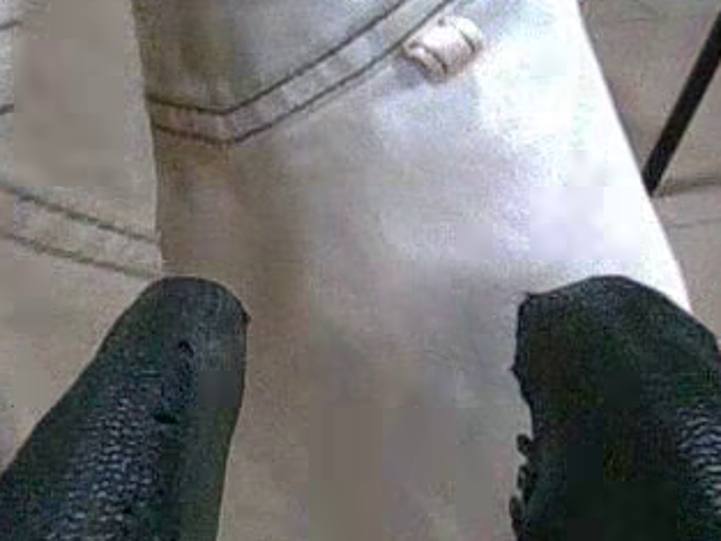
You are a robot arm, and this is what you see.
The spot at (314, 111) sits 0.167 m from the camera.
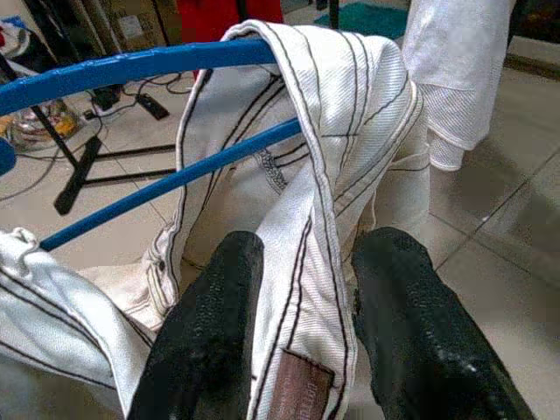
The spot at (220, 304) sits 0.065 m from the camera.
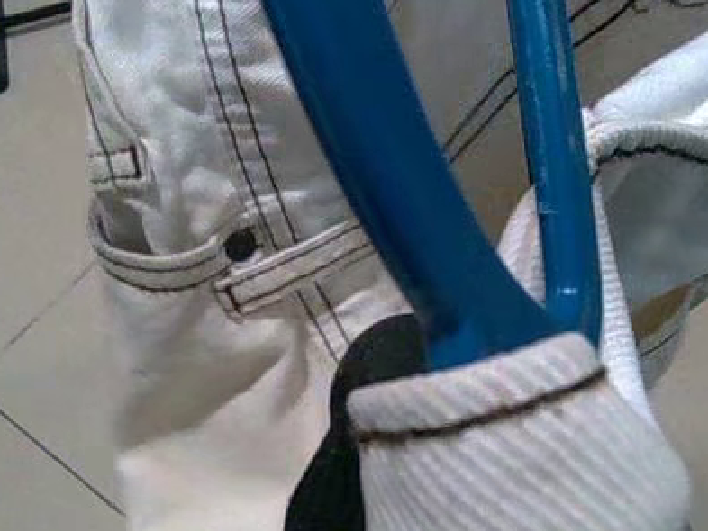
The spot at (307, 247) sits 0.155 m from the camera.
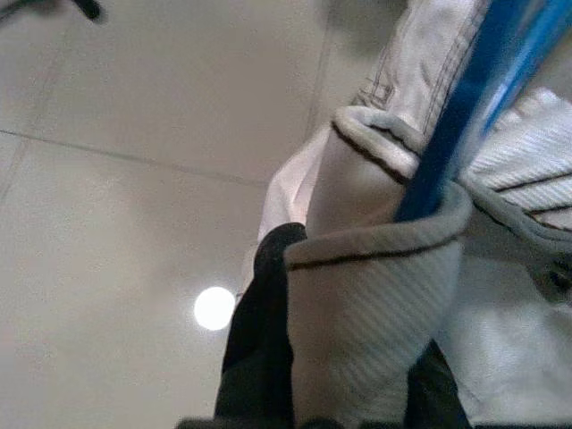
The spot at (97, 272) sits 0.663 m from the camera.
